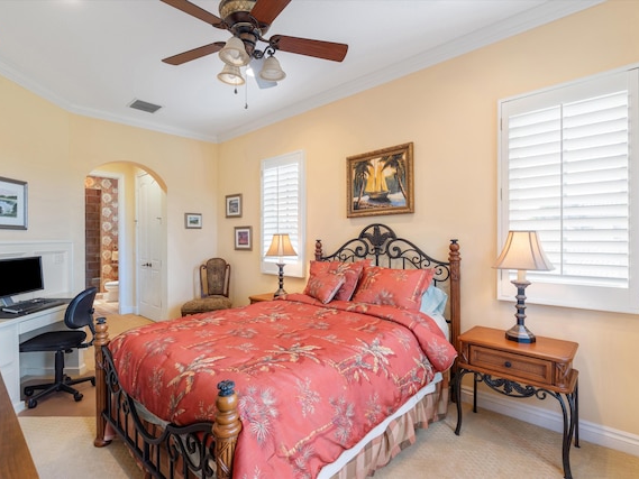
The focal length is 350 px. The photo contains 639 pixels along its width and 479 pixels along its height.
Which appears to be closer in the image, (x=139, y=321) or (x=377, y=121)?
(x=377, y=121)

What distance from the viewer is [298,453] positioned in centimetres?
144

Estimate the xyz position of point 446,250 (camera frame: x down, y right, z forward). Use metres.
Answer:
(0.10, 1.11, 3.09)

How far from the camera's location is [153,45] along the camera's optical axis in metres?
2.93

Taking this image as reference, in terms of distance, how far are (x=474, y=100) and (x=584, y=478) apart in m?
2.71

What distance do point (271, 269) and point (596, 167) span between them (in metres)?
3.46

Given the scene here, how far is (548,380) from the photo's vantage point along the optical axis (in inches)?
84.0

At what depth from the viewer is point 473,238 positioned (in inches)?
115

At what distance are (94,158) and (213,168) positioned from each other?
1685mm

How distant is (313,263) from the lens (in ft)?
11.8

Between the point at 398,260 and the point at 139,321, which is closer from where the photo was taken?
the point at 398,260

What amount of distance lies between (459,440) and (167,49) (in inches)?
151

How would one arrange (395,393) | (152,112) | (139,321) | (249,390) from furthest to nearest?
(139,321) → (152,112) → (395,393) → (249,390)

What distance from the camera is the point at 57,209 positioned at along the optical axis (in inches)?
153

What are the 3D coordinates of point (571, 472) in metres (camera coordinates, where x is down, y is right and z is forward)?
(1.38, 1.49, 2.10)

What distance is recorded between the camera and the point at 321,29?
9.06 ft

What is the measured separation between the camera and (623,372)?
2.33 meters

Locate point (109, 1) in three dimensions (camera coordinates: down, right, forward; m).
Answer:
(-1.66, -1.46, 2.39)

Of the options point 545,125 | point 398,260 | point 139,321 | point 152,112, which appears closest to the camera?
point 545,125

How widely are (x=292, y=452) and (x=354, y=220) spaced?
2614 millimetres

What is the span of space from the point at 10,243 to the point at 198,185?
8.34 ft

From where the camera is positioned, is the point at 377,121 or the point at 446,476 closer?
the point at 446,476

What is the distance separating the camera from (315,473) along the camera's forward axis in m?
1.50
